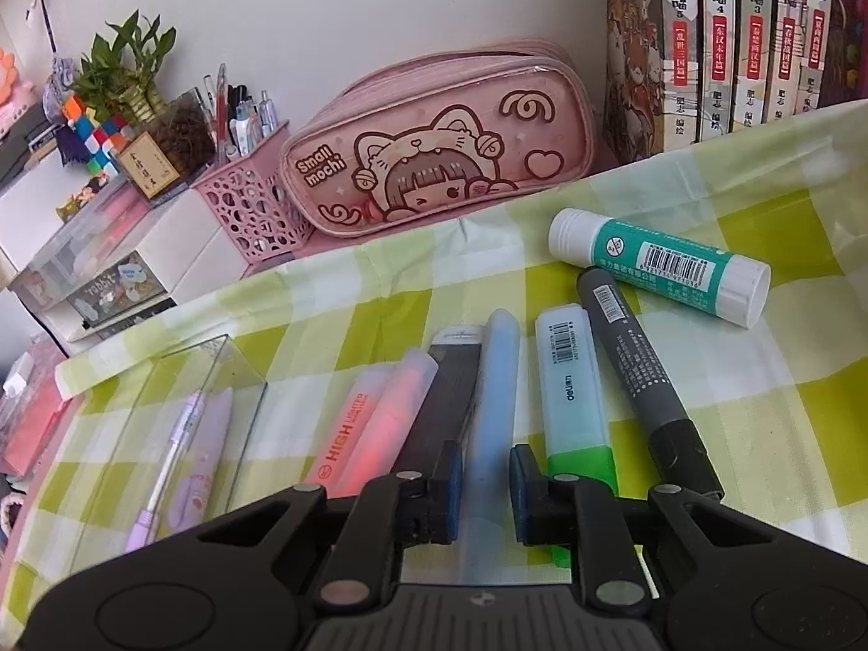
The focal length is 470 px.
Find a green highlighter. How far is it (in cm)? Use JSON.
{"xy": [577, 437], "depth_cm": 16.4}
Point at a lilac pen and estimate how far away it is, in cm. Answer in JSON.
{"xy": [144, 528], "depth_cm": 19.8}
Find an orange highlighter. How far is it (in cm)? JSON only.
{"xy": [382, 440], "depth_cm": 18.7}
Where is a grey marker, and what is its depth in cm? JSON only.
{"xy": [679, 454], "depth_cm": 14.4}
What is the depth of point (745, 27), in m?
0.148
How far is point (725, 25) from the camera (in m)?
0.151
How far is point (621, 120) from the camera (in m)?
0.289
